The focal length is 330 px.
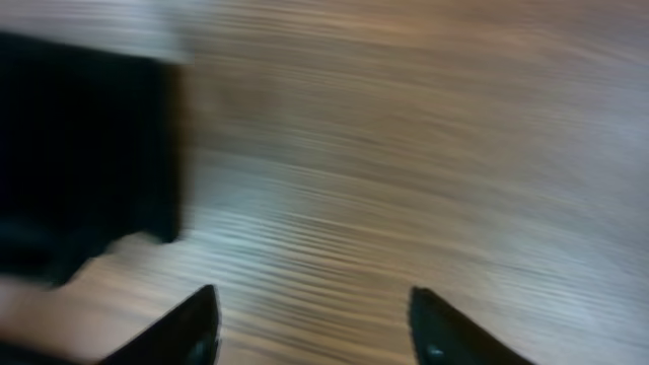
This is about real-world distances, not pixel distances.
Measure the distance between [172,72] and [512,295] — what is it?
0.28 meters

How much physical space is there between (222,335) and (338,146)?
20.8 cm

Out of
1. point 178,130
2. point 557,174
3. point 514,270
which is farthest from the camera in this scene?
point 178,130

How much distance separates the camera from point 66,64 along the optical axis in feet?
0.80

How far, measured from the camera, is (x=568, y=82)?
173 millimetres

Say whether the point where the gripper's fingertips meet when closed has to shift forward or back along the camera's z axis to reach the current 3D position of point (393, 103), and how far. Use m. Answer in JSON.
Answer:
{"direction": "forward", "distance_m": 0.103}

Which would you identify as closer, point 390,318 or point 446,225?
point 446,225

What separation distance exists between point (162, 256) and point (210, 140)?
120 mm

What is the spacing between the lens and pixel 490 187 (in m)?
0.20

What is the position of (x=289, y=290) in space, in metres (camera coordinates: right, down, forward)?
(-0.025, 0.087, 0.263)

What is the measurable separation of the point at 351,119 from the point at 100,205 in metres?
0.23

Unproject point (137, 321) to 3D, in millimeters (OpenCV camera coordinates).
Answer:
(-181, 138, 320)

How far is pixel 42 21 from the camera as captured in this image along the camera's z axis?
23.5 cm

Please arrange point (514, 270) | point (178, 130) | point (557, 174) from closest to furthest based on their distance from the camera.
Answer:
point (557, 174)
point (514, 270)
point (178, 130)

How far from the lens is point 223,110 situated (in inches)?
8.85

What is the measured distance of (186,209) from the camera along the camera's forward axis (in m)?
0.26

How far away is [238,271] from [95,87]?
0.18 meters

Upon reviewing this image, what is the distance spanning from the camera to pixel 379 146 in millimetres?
208

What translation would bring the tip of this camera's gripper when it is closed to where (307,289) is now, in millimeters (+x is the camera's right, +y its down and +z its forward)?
(-10, 50, 163)

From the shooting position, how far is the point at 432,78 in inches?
7.40

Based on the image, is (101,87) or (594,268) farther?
(101,87)

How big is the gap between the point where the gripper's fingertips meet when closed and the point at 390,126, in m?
0.14

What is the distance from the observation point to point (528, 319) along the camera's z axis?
8.76 inches

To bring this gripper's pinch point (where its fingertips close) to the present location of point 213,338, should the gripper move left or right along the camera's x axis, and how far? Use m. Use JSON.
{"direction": "left", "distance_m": 0.030}

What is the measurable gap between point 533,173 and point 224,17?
0.689ft

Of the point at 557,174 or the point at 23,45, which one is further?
the point at 23,45

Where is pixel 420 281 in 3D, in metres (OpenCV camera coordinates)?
(0.070, 0.070, 0.232)
